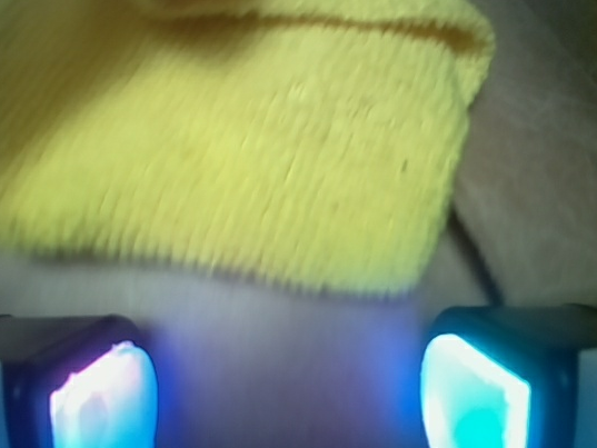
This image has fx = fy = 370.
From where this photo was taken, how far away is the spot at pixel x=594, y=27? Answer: That's 84 mm.
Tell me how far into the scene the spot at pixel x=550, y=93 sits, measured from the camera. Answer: Maybe 79 mm.
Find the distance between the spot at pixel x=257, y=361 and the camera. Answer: Depth: 62 mm.
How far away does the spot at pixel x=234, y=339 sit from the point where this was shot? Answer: Approximately 62 mm.
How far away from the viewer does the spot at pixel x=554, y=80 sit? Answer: I'd estimate 79 mm.
